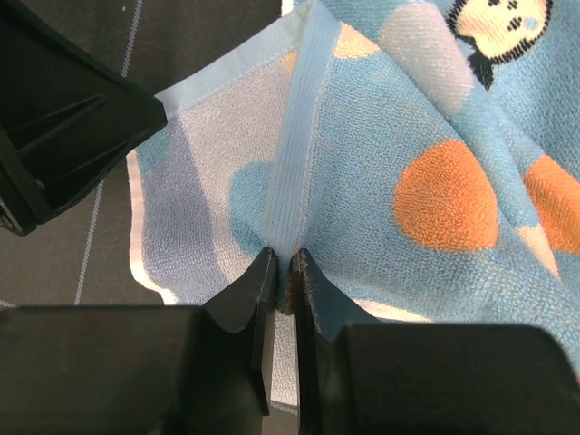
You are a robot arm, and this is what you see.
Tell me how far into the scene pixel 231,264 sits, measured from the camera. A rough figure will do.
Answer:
176 millimetres
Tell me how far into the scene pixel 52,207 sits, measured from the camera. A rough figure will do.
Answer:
115 millimetres
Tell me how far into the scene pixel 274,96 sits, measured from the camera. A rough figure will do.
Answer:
171 millimetres
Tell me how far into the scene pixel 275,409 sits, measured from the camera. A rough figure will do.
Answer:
188 millimetres
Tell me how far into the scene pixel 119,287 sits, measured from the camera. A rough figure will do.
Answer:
199 millimetres
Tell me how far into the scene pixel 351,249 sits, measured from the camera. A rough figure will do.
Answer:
149 millimetres
